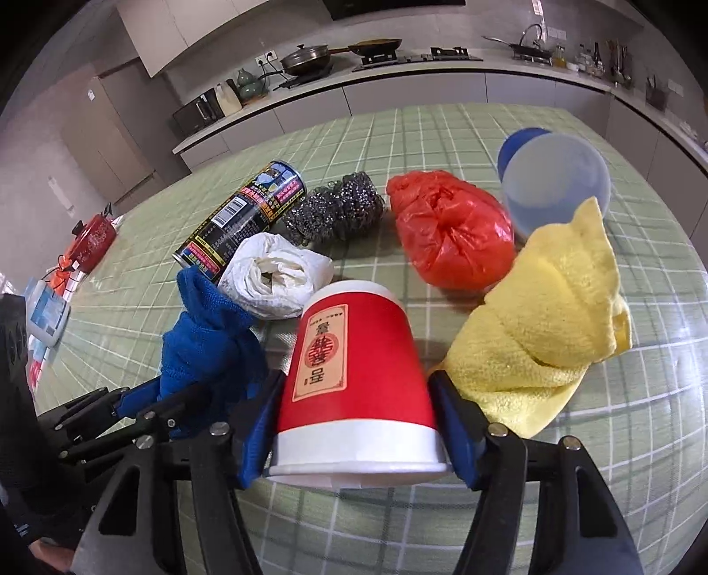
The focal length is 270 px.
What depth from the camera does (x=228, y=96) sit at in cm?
121.3

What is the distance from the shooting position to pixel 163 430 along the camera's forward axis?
89 mm

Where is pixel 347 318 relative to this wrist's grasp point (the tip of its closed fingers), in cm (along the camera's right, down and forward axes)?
(-0.4, -3.2, -3.1)

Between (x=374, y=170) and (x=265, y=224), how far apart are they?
0.425 feet

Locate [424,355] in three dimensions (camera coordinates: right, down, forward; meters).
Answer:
(0.035, 0.026, 0.137)

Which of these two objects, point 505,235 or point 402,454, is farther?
point 505,235

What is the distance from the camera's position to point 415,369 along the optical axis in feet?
0.31

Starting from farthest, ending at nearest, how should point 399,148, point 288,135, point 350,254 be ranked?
point 288,135 > point 399,148 > point 350,254

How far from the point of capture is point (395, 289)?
164 mm

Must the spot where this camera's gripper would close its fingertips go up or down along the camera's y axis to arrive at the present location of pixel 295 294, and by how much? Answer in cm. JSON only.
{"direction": "up", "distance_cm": 4.2}

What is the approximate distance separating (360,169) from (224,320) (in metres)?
0.21

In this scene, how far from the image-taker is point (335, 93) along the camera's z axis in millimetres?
1113

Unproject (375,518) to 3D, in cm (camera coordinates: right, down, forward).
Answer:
(0.9, 9.9, 9.7)

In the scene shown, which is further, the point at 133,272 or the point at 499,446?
the point at 133,272

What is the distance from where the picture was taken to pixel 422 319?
0.15 meters

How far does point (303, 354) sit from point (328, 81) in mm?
1564

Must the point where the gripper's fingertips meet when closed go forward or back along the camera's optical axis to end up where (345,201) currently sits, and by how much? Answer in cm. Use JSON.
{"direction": "forward", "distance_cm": 3.8}

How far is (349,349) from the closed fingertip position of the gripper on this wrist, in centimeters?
4.6

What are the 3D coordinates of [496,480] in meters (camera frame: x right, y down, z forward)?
(0.035, 0.044, 0.052)

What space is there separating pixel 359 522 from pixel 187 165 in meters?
2.25

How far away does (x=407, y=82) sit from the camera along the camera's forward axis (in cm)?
101.3

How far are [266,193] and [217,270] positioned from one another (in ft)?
0.23

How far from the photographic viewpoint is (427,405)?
0.09 m

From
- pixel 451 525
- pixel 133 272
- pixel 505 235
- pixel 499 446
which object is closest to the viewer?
pixel 499 446

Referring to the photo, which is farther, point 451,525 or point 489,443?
point 451,525

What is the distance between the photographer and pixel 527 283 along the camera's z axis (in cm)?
10.0

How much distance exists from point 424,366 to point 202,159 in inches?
82.22
